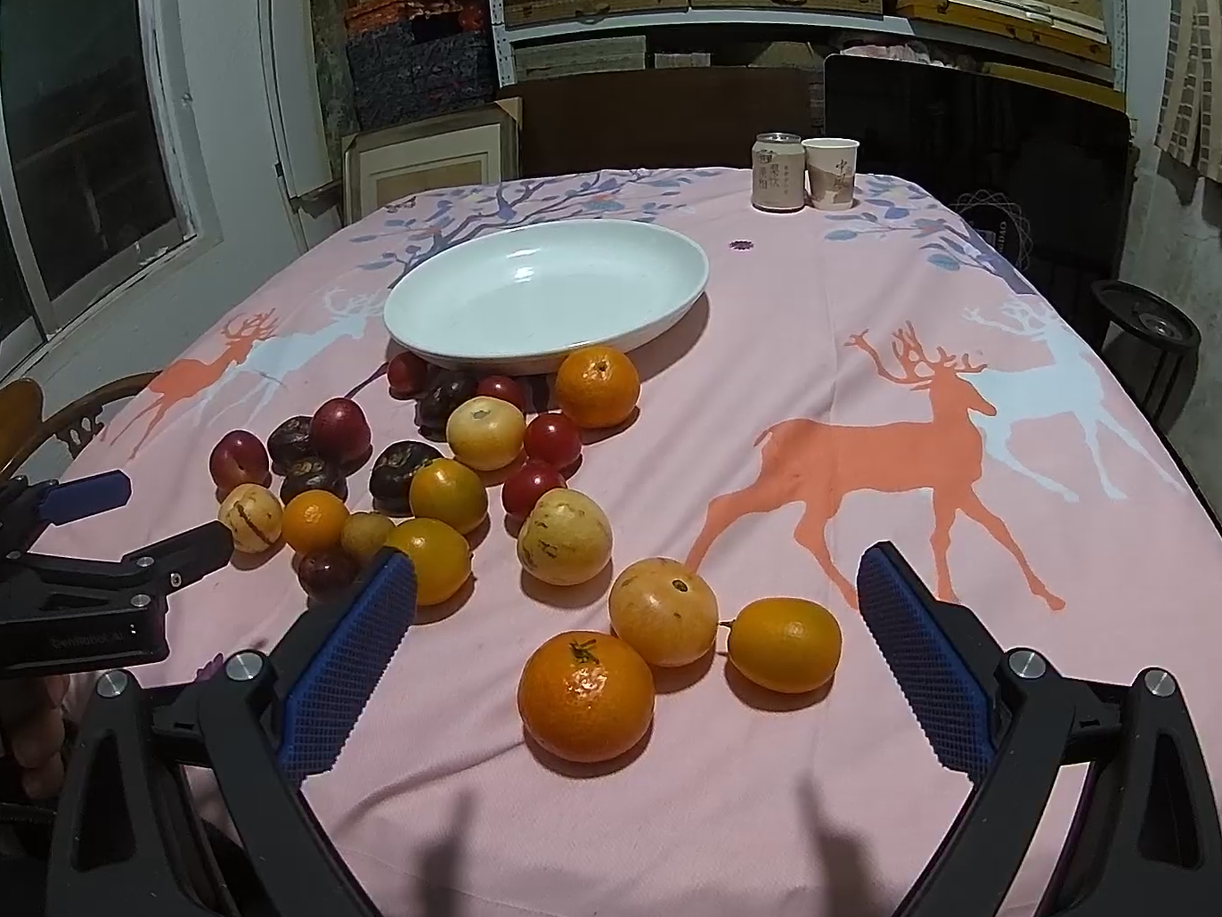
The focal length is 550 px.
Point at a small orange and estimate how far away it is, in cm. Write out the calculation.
Location: (594, 388)
Edge pixels: (555, 398), (639, 377)
Size in the image = sqrt((639 - 555)^2 + (398 - 377)^2) = 87 px
Actual size ≈ 4.8 cm
Distance from the camera = focal length * actual size / size in the image = 550 * 4.8 / 87 = 30.3 cm
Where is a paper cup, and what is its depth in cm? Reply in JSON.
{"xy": [826, 156], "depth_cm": 58.1}
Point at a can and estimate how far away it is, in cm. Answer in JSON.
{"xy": [778, 156], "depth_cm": 58.3}
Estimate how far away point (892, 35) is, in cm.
117.3
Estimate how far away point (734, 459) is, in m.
0.279
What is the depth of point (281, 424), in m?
0.305
